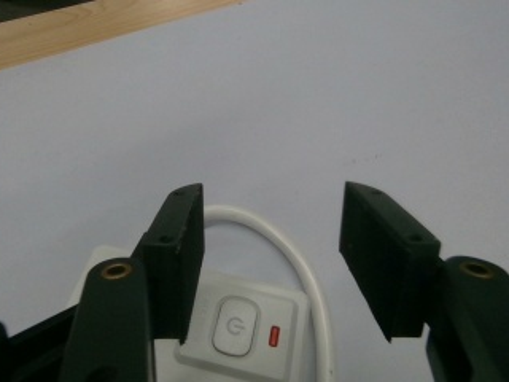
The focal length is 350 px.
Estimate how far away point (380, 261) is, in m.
0.077
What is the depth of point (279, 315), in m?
0.121
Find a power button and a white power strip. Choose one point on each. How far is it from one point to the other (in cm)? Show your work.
Power button: at (237, 314), depth ≈ 12.0 cm
White power strip: at (247, 335), depth ≈ 11.6 cm
Difference across the image ≈ 0.7 cm
Depth difference = 12.0 − 11.6 = 0.4 cm
Distance = √(difference across the image² + depth difference²) = √(0.7² + 0.4²) = 0.8 cm
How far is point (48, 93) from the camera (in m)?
0.213
